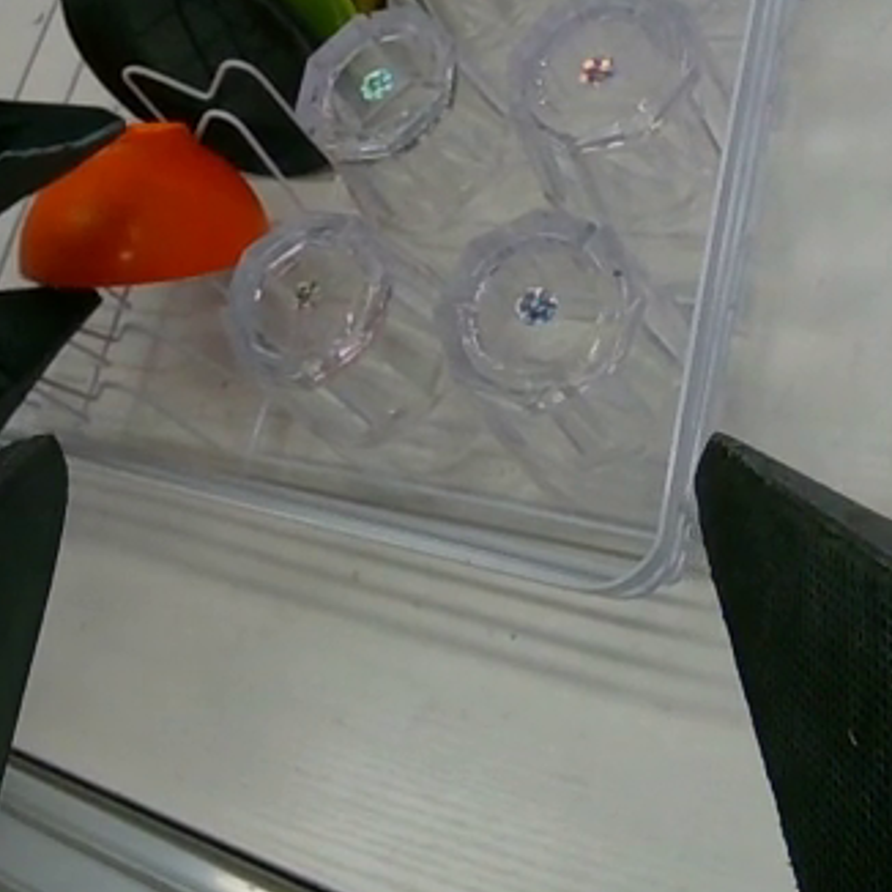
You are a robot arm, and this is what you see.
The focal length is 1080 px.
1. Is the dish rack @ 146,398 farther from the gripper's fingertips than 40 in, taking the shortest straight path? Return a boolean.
false
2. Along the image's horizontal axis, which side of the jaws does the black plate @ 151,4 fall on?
left
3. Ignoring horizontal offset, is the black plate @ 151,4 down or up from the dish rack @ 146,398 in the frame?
up
